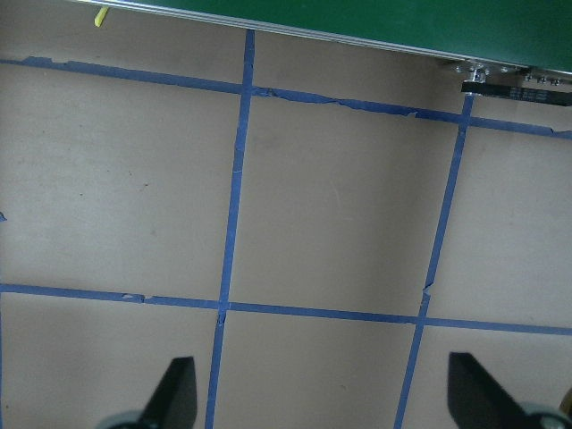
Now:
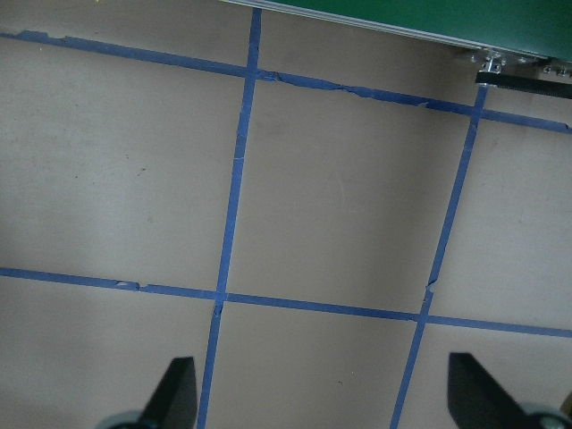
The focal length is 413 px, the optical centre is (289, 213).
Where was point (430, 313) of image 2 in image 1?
[428, 315]
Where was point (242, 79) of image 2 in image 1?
[238, 96]
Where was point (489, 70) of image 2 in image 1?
[473, 79]
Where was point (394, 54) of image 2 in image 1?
[383, 68]
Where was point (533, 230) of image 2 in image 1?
[524, 231]
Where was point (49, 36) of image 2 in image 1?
[53, 61]
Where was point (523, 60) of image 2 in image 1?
[505, 69]
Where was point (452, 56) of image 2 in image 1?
[438, 68]
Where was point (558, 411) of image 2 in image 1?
[557, 410]
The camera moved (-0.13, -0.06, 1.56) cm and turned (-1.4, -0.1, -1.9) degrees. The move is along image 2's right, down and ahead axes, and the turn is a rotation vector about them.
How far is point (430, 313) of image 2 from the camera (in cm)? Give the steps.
Same point in image 1: (428, 315)
Lens distortion: small
With the camera's turn undone = (428, 315) rotated by (1.4, 0.1, 1.9) degrees = (425, 309)
Parallax in x = 425 − 430 = -5 px, too small to triangulate
Estimated depth ≈ 49.3 cm
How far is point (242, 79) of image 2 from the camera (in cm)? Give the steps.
Same point in image 1: (238, 96)
Lens distortion: small
With the camera's turn undone = (238, 96) rotated by (1.4, 0.1, 1.9) degrees = (242, 83)
Parallax in y = 83 − 79 = 4 px, too small to triangulate
Estimated depth ≈ 40.7 cm
